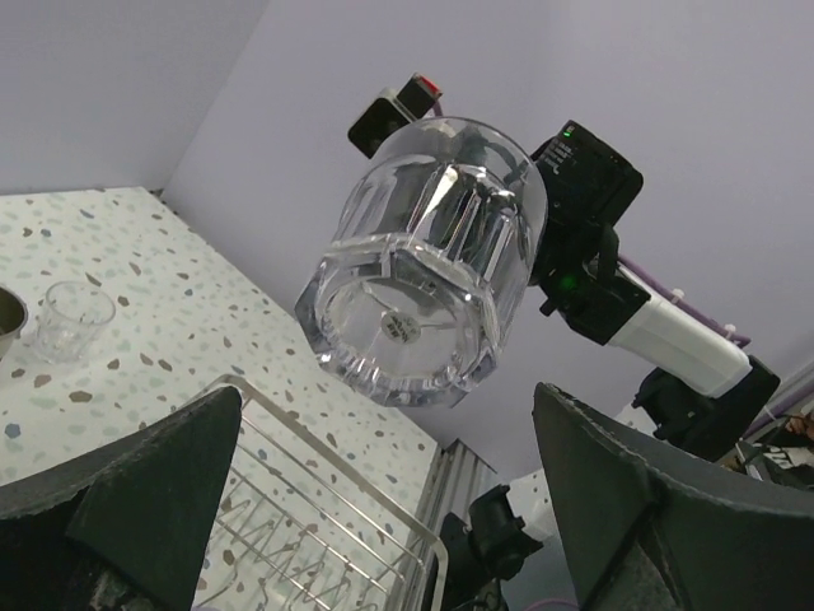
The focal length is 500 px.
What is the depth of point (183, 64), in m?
0.747
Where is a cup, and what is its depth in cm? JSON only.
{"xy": [78, 311], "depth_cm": 50.7}
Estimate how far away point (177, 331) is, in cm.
67.2
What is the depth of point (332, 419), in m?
0.751
